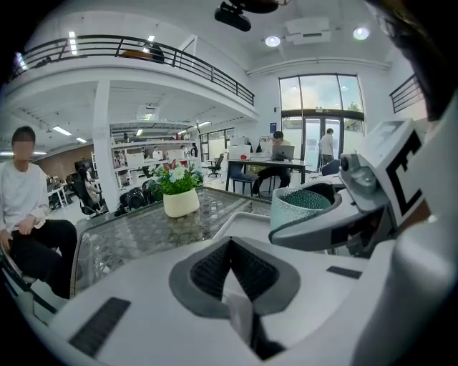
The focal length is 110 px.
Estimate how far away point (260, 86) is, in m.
3.93
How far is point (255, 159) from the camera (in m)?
1.32
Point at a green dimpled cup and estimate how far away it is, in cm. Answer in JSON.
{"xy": [290, 210], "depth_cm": 10.7}
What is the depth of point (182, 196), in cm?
32.2
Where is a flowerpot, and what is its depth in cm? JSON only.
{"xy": [179, 205], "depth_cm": 31.8}
